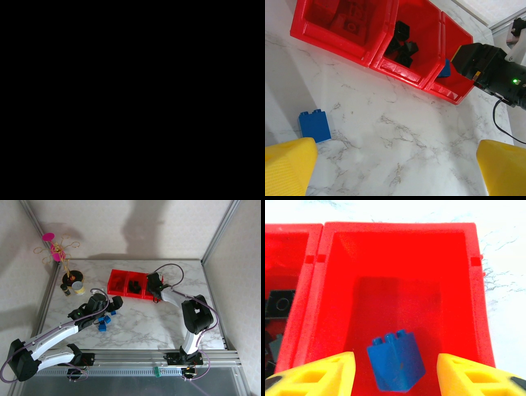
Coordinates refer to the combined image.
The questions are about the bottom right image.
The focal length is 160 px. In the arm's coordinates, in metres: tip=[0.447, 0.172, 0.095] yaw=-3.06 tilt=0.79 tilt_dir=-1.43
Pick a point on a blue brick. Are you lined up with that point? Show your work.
Blue brick: at (396, 363)
Where the gripper would land if lowered vertically: (399, 361)
Offset right in the picture ~ -0.002 m
Offset up in the picture ~ -0.002 m
Picture right, in the arm's axes = (cos(yaw), sin(yaw)) = (cos(-3.06), sin(-3.06)) = (-0.997, -0.082)
Picture up, in the arm's axes = (-sin(yaw), cos(yaw)) = (0.082, -0.997)
Move = offset right * picture right + offset up * picture up = -0.002 * (-0.997, -0.082) + (-0.002) * (0.082, -0.997) = (0.002, 0.002) m
Goal = tip + move = (0.447, 0.172) + (0.002, 0.002) = (0.449, 0.174) m
Length of the move = sqrt(0.002**2 + 0.002**2) = 0.003 m
Lined up (within 0.02 m)? 0.003 < 0.02, so yes
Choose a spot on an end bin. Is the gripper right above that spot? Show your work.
End bin: at (400, 253)
Where the gripper would land if lowered vertically: (399, 361)
Offset right in the picture ~ 0.002 m
Offset up in the picture ~ 0.091 m
Picture right, in the arm's axes = (cos(yaw), sin(yaw)) = (cos(-3.06), sin(-3.06)) = (-0.997, -0.082)
Picture up, in the arm's axes = (-sin(yaw), cos(yaw)) = (0.082, -0.997)
Move = offset right * picture right + offset up * picture up = 0.002 * (-0.997, -0.082) + 0.091 * (0.082, -0.997) = (0.005, -0.091) m
Goal = tip + move = (0.447, 0.172) + (0.005, -0.091) = (0.452, 0.081) m
Length of the move = sqrt(0.005**2 + (-0.091)**2) = 0.091 m
Lined up (within 0.02 m)? 0.091 >= 0.02, so no
